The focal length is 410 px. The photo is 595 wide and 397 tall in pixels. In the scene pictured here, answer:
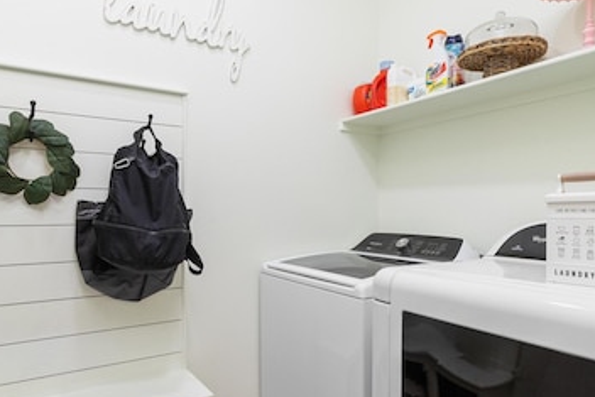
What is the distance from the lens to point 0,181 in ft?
4.38

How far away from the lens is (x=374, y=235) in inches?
83.8

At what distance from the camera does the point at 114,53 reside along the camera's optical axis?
63.1 inches

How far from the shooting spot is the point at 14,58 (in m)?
1.42

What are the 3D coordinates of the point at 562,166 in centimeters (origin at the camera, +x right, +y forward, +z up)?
(98, 154, 12)

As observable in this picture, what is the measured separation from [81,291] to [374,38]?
6.36ft

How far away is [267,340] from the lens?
181 centimetres

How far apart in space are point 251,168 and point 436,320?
3.67 ft

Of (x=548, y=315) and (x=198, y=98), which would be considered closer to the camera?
(x=548, y=315)

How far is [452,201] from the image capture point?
6.32ft

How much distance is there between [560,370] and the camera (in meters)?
0.79

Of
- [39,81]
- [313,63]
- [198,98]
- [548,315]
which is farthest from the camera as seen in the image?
[313,63]

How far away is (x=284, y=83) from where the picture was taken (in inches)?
78.5

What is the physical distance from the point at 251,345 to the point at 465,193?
47.3 inches

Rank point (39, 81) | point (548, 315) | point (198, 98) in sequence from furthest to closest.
point (198, 98) > point (39, 81) > point (548, 315)

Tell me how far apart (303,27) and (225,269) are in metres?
1.24

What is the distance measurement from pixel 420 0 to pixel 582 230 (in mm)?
1581

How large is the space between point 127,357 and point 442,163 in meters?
1.62

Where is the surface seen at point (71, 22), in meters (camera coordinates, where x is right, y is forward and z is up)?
(-0.84, 1.52, 0.65)

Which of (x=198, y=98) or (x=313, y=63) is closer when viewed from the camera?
(x=198, y=98)

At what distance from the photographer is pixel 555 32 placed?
5.21 ft

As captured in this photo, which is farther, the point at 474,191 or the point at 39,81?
the point at 474,191

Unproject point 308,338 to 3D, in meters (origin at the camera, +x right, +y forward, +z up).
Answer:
(0.04, 1.53, -0.53)
